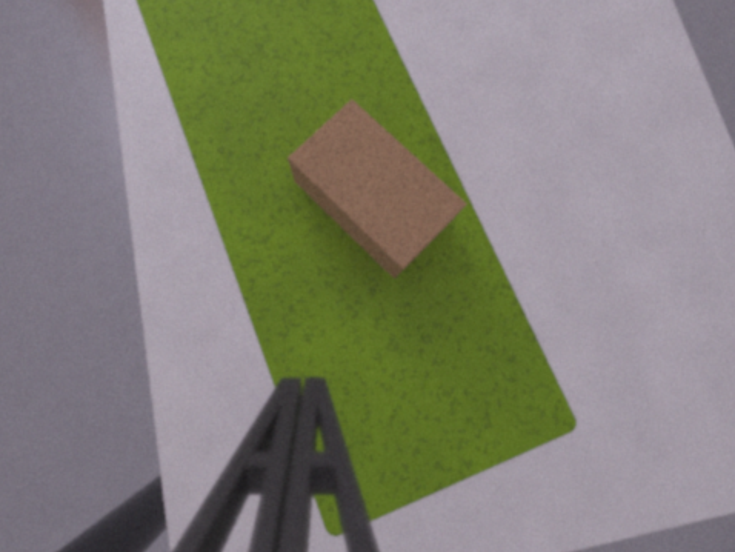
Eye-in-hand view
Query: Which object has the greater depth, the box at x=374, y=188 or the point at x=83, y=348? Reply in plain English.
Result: Comparing the box at x=374, y=188 with the point at x=83, y=348, the object at greater depth is the point at x=83, y=348.
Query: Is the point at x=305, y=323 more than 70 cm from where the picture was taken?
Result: no
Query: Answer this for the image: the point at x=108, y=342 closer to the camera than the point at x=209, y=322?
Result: no
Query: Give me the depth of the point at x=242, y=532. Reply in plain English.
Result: From the viewpoint of this photo, the point at x=242, y=532 is 37.8 cm away.
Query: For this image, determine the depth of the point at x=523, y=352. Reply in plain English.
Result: Judging by eye, the point at x=523, y=352 is 41.1 cm from the camera.
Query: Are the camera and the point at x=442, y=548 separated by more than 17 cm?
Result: yes
